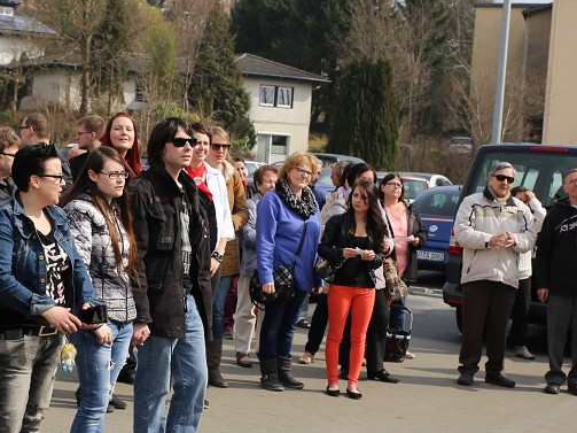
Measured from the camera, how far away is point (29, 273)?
5.52 meters

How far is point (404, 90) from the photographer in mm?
62513

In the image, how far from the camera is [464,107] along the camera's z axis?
58.8 m

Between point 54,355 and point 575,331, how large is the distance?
660 centimetres

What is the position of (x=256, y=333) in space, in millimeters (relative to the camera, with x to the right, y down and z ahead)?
(-379, 1385, 13289)

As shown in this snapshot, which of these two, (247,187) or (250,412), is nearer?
(250,412)

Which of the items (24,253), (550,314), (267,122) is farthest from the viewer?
(267,122)

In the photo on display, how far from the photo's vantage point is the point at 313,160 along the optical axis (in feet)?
32.9

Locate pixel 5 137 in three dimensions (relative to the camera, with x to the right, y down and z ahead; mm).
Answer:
(-1871, -528, 7321)

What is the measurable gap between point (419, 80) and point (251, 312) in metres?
54.3

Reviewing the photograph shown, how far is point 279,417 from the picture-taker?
8806 mm

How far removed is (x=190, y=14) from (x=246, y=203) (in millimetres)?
46112

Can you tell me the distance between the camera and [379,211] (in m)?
10.2

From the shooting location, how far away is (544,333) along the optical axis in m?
14.4

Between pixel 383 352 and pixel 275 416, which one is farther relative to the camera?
pixel 383 352

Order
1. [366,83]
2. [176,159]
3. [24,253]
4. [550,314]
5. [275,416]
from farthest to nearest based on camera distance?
[366,83] > [550,314] > [275,416] > [176,159] > [24,253]

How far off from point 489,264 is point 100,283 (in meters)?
5.71

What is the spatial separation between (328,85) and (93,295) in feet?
220

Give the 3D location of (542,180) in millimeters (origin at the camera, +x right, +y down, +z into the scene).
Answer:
(2850, -394, 13132)

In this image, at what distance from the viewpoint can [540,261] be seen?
11.0 meters

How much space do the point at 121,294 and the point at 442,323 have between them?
9.64 meters

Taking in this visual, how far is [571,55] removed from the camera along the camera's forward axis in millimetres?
60212

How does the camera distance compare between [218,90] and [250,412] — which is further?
[218,90]
